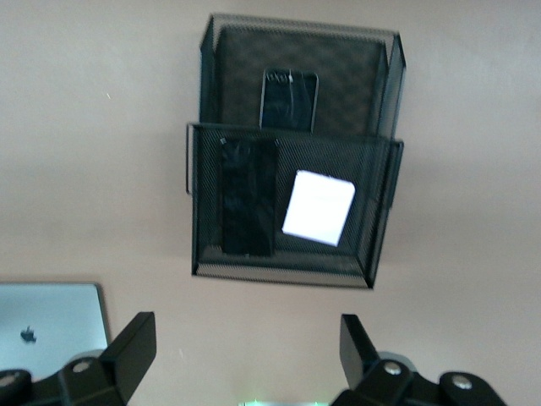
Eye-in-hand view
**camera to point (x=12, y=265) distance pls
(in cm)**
approx. 60 centimetres

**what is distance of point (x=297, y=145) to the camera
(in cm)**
approx. 40 centimetres

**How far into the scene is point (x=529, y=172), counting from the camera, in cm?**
approx. 54 centimetres

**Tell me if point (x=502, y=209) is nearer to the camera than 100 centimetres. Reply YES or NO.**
YES

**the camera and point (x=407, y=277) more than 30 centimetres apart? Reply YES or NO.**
YES

